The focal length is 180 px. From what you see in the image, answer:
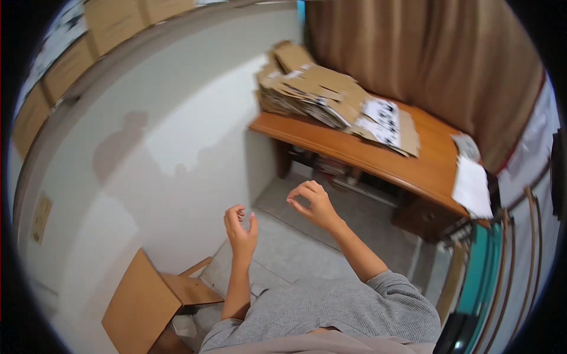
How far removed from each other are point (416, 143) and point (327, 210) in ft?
2.610

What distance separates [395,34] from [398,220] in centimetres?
135.7

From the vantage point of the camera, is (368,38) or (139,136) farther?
(368,38)

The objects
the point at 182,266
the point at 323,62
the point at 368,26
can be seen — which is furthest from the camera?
the point at 323,62

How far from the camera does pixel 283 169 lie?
162.0 cm

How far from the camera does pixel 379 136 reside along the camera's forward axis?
2.794ft

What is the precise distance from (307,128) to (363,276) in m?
0.826

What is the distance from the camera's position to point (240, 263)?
35.3 cm

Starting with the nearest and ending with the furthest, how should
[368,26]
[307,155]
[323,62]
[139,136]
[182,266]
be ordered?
[139,136] → [368,26] → [182,266] → [323,62] → [307,155]

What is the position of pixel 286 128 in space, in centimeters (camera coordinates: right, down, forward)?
(-1.0, -27.1, 103.7)

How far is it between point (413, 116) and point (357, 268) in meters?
1.072

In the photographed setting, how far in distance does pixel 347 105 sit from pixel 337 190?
84.1cm

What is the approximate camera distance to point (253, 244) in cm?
36.9

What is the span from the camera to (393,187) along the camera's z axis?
120.8 centimetres

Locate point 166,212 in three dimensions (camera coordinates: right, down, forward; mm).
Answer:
(-615, 191, 758)

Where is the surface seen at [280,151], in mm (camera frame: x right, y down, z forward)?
(-59, -191, 1482)

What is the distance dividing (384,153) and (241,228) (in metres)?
0.772

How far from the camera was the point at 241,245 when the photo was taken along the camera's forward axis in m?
0.355

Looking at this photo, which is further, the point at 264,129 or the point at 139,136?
the point at 264,129

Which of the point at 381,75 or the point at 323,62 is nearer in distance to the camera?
the point at 381,75

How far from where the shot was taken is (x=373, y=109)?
97.8cm

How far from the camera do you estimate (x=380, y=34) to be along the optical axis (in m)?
0.758

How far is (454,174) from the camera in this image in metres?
0.675
